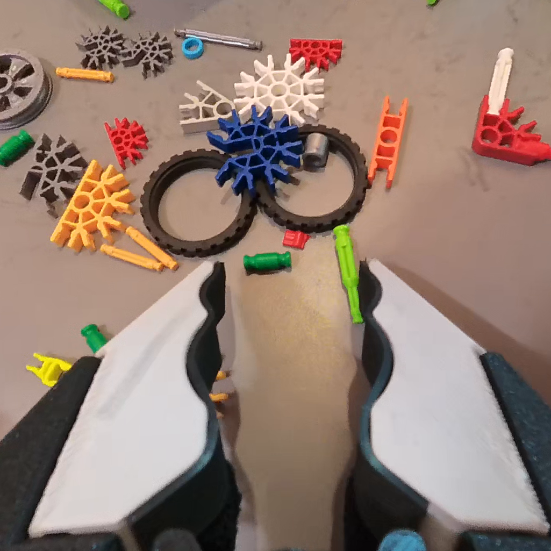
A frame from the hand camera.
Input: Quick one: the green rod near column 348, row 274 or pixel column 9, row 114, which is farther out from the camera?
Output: Pixel column 9, row 114.
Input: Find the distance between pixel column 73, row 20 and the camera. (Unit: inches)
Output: 8.7 inches.
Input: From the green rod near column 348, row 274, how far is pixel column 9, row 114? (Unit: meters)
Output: 0.159 meters.
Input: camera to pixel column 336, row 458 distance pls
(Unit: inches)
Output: 5.5 inches.
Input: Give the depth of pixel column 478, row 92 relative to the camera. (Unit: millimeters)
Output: 182 millimeters.
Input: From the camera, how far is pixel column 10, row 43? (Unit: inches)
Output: 8.7 inches.
